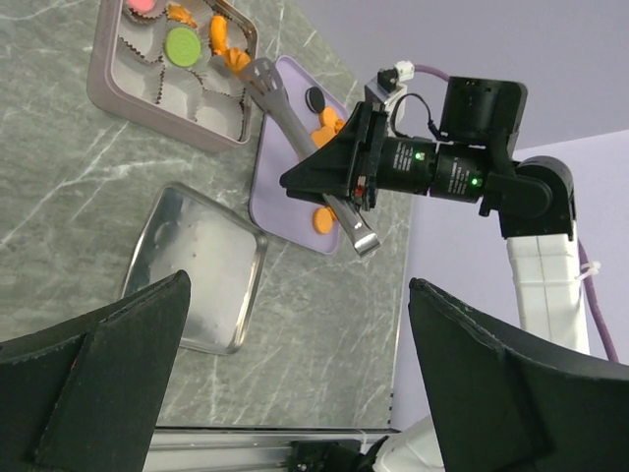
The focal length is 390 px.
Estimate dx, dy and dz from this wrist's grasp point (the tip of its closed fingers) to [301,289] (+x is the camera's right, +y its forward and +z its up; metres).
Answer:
(-0.014, 0.507, -0.069)

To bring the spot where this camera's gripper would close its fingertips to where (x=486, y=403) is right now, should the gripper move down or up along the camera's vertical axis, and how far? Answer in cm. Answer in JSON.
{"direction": "down", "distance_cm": 1.8}

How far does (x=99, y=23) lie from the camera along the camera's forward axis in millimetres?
415

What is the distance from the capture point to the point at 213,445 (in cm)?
50.1

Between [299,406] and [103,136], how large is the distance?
1.611ft

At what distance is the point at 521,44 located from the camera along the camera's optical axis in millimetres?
687

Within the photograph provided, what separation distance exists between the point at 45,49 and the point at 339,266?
0.55 meters

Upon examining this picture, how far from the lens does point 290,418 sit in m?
0.62

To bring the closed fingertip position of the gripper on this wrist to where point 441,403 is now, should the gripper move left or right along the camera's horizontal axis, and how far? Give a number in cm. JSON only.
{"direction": "right", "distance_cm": 4.4}

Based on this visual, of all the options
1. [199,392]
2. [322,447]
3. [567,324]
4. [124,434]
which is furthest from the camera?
[322,447]

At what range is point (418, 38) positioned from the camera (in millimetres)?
718

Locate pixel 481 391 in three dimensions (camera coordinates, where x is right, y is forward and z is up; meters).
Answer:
(0.038, 0.086, -0.035)

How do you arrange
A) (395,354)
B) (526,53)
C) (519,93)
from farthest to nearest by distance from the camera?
(395,354), (526,53), (519,93)

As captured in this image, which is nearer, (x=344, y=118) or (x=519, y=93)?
(x=519, y=93)

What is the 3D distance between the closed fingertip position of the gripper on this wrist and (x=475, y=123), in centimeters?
28.7

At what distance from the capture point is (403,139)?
0.40 m

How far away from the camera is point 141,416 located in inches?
4.29

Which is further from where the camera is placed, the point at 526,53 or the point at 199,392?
the point at 526,53

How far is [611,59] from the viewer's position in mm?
680

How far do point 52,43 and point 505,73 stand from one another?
75.2 cm

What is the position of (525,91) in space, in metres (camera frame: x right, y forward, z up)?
(0.192, 0.344, 0.132)

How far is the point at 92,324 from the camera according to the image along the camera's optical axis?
0.09m

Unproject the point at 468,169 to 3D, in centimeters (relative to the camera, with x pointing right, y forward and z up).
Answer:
(15.0, 37.1, 6.6)

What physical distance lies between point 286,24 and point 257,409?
2.093 feet

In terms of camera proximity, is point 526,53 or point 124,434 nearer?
point 124,434

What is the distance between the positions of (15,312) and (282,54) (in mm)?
534

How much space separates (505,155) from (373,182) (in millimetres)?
122
